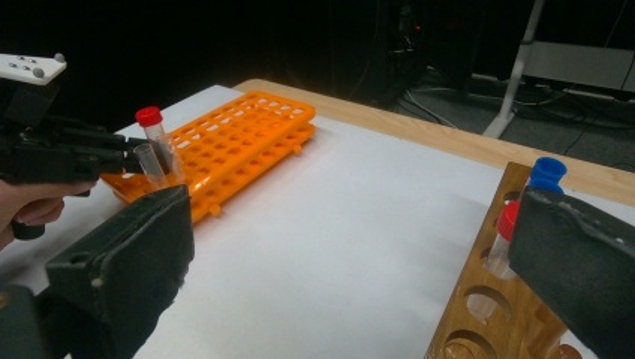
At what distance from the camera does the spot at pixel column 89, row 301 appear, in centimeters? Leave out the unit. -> 5.5
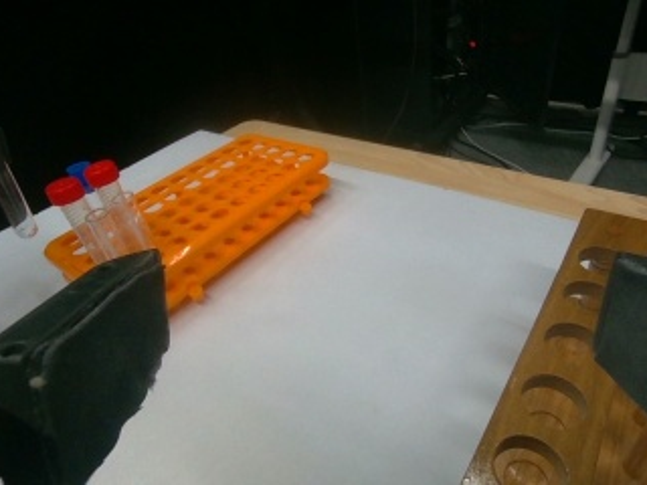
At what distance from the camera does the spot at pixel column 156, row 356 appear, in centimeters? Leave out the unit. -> 8.5
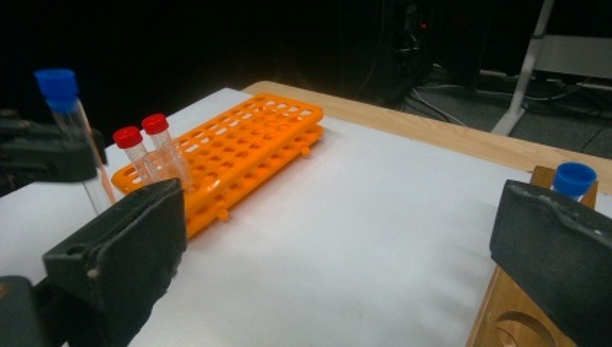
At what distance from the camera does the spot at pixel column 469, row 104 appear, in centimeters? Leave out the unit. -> 169.5
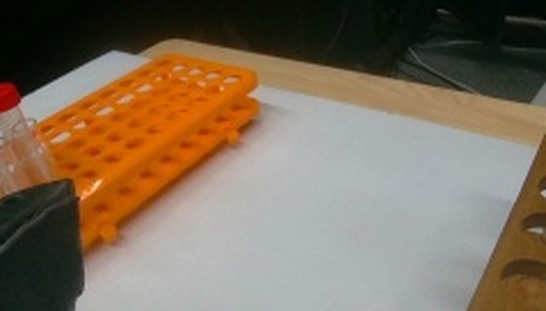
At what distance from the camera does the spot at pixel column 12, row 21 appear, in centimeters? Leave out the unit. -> 108.8
